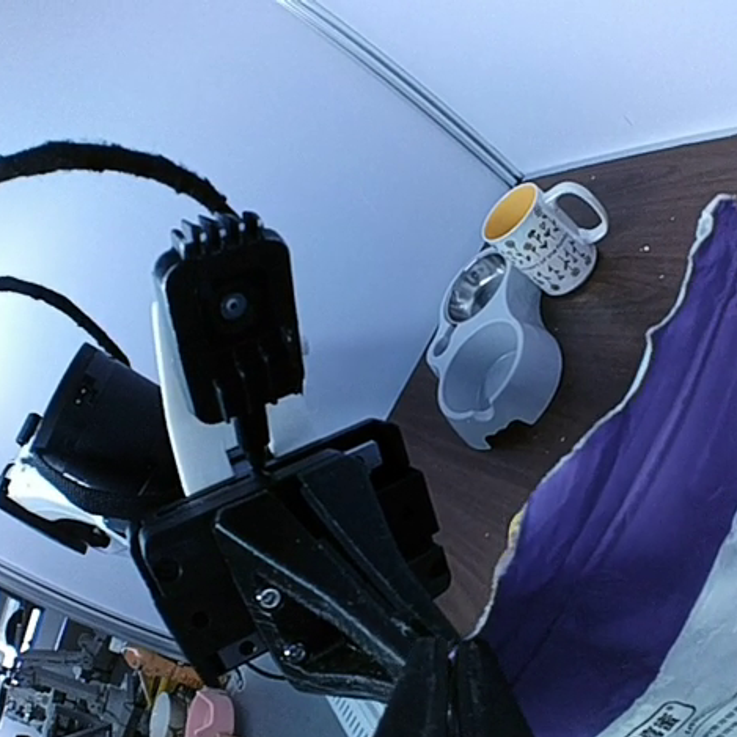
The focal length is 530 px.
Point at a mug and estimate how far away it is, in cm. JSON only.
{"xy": [531, 231], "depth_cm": 56.9}
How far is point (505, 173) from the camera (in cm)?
93.5
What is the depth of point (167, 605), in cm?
13.3
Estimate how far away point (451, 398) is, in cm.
63.6
